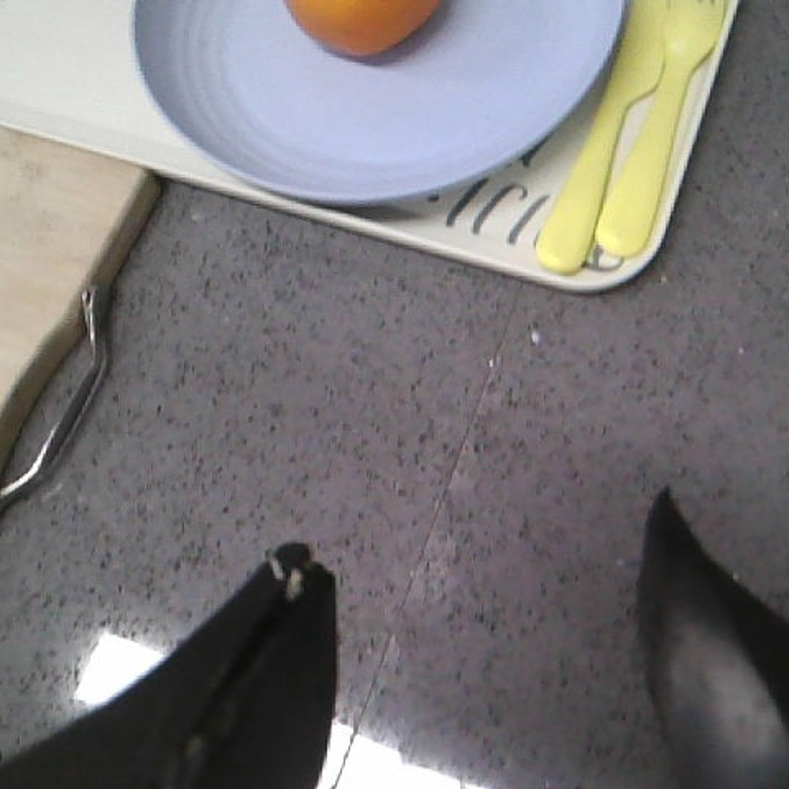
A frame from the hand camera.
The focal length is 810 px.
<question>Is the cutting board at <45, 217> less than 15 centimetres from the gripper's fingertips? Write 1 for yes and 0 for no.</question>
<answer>0</answer>
